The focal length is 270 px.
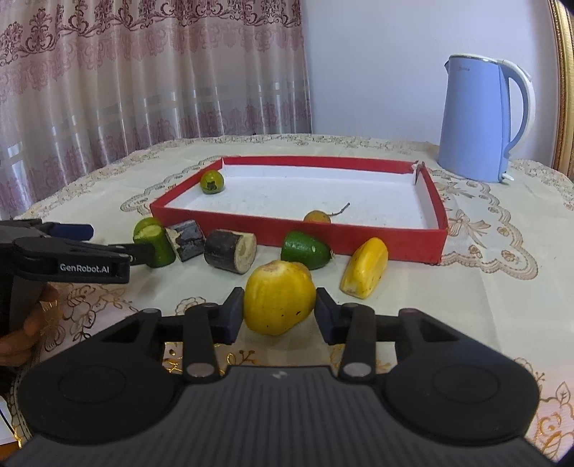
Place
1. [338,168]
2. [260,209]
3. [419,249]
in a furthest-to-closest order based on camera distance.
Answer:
[338,168]
[260,209]
[419,249]

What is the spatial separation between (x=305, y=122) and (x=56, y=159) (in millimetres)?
1257

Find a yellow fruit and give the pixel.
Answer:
(278, 296)

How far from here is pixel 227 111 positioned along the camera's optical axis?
1104 mm

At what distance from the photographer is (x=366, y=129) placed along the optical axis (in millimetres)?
1208

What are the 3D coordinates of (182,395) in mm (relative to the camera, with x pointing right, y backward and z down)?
(-21, -47, 36)

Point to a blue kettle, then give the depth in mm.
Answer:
(479, 119), 335 mm

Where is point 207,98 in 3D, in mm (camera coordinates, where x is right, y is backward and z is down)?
(-315, -1047, -574)

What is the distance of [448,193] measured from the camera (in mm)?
327

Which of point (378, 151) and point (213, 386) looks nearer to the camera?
point (213, 386)

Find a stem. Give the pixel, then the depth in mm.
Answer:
[340, 211], 303 mm

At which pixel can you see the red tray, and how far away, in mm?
[352,236], 216 mm

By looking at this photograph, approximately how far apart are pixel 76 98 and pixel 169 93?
0.393 metres

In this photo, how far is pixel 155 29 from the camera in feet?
2.515

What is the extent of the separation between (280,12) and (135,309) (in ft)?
4.835

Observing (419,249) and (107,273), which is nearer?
(107,273)

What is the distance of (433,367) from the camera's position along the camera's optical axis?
5.1 cm

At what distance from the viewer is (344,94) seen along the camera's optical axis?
119.7 centimetres

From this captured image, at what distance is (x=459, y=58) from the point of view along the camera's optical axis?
0.317 meters

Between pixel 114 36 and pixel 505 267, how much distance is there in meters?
1.220

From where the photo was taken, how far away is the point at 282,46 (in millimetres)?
1157

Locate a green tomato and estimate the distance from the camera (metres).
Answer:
(212, 182), 0.363 metres
